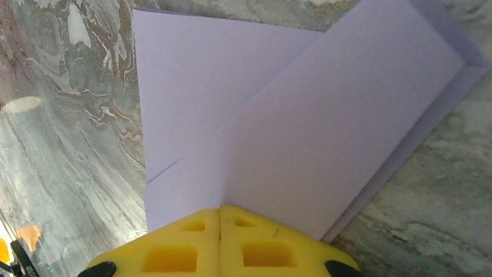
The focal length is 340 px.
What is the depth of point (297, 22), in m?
0.064
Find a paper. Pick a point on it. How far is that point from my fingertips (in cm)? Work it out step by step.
Where the fingertips would meet: pixel (221, 224), depth ~ 9.3 cm
Paper: pixel (309, 145), depth ~ 6.8 cm
Forward = object depth - fingertip depth = 6.8 - 9.3 = -2.5 cm
Right of the fingertips ~ 1.7 cm
Down from the fingertips ~ -2.5 cm
Straight-line distance = sqrt(forward**2 + right**2 + down**2) = sqrt((-2.5)**2 + 1.7**2 + (-2.5)**2) = 3.9 cm
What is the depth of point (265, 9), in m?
0.068
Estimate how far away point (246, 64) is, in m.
0.076
